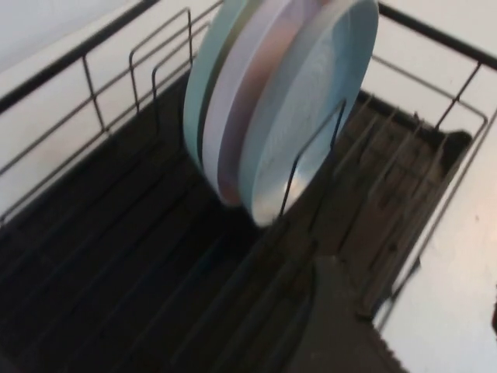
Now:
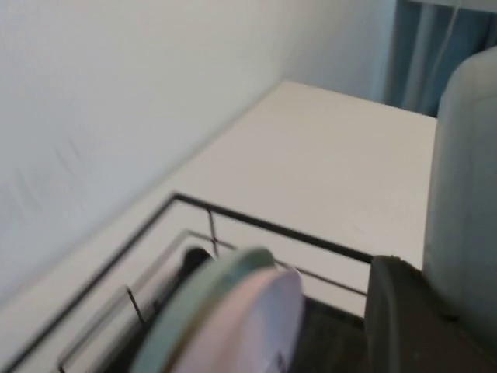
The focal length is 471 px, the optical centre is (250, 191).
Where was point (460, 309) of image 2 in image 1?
on the gripper
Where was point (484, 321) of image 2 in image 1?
on the gripper
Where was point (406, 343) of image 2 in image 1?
on the gripper
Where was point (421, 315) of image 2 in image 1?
on the gripper
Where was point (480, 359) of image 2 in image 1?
on the gripper
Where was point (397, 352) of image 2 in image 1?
on the gripper
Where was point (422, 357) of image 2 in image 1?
on the gripper
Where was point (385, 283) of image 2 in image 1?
on the gripper
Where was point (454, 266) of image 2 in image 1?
on the gripper
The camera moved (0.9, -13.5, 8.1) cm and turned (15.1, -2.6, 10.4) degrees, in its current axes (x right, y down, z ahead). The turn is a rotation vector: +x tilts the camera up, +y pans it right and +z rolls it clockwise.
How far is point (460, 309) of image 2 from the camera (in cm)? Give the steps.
Match in image 1: it moves with the camera, so can't triangulate
Depth by eye ≈ 9.3 cm
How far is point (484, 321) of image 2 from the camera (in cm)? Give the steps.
Match in image 1: it moves with the camera, so can't triangulate
Depth by eye ≈ 9.1 cm
